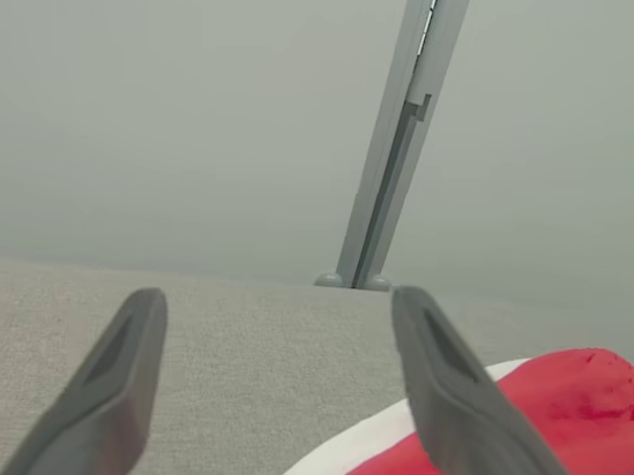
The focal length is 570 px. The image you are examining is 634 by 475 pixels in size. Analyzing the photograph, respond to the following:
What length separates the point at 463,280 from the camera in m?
0.86

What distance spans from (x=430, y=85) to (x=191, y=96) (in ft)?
0.97

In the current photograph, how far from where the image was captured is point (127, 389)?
0.259 feet

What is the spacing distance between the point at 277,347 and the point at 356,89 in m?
0.42

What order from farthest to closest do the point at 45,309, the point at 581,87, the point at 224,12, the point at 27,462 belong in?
the point at 581,87 → the point at 224,12 → the point at 45,309 → the point at 27,462

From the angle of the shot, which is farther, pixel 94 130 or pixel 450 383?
pixel 94 130

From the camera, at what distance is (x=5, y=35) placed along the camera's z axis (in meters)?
0.60

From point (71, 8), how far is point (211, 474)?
0.54m

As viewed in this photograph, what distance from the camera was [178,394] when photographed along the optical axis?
308 mm

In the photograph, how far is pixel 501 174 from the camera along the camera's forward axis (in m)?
0.80

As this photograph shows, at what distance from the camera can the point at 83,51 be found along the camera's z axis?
2.048 feet

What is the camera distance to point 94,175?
690mm

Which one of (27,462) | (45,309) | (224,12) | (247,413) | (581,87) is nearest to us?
(27,462)

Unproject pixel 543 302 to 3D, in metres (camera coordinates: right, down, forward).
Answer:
(0.347, 0.102, 0.901)

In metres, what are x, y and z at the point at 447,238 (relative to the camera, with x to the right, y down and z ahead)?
(0.184, 0.002, 0.827)

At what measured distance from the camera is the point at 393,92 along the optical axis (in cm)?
71.5

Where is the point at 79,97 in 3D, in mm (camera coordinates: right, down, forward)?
(-274, -161, 645)

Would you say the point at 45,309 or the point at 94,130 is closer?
the point at 45,309

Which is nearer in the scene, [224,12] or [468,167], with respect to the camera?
[224,12]

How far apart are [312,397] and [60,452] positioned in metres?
0.27

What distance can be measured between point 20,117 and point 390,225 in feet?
1.61

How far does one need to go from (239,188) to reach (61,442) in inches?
26.40

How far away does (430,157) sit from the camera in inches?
30.28
